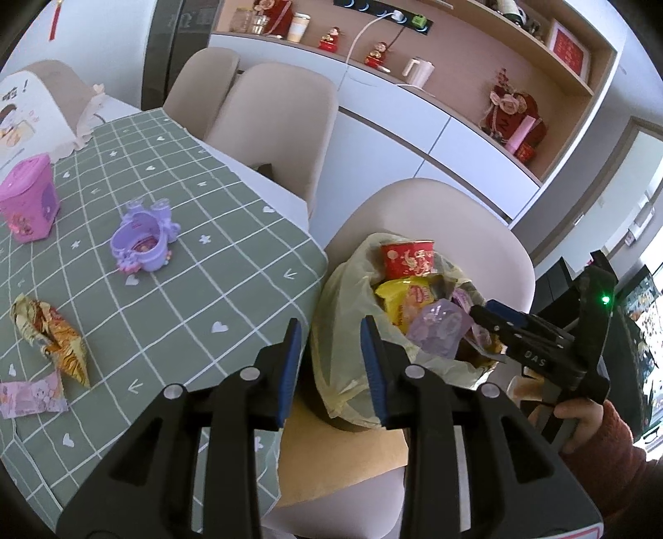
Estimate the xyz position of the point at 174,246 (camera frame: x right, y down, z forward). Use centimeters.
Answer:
(-17.1, -2.0, 24.5)

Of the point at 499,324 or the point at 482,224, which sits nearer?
the point at 499,324

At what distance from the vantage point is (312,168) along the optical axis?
82.6 cm

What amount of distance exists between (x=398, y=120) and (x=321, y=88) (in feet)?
0.973

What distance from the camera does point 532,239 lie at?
2.108m

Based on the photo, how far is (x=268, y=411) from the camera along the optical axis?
6.4 cm

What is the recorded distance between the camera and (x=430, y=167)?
0.841 m

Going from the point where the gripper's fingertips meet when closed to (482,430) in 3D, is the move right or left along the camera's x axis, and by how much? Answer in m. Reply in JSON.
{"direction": "right", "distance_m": 0.043}

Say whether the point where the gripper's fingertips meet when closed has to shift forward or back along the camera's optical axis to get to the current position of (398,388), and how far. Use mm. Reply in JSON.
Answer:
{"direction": "back", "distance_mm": 58}

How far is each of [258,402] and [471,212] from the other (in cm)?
39.0

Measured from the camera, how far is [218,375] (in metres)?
0.186

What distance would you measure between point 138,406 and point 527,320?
395 millimetres

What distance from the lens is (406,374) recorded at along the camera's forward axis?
7.5cm

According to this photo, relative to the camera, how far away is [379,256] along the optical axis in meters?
0.298

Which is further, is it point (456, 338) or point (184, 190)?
point (184, 190)

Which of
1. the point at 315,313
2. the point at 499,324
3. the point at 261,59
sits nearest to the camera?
the point at 499,324

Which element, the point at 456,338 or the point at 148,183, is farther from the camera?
the point at 148,183

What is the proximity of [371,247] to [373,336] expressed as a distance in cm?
20.4

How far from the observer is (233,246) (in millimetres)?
275

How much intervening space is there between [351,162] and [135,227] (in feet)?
2.948

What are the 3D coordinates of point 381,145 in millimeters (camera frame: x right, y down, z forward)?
(196, -449, 876)

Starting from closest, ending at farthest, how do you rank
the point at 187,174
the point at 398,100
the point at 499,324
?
the point at 499,324
the point at 187,174
the point at 398,100

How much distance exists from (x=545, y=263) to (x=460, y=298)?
8.664 ft

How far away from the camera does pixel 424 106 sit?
714mm

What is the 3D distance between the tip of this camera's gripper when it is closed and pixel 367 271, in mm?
138

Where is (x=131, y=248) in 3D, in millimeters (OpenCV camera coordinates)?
(-206, -16, 207)

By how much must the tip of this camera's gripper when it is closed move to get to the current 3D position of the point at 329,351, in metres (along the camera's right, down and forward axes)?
(0.000, 0.056, 0.124)
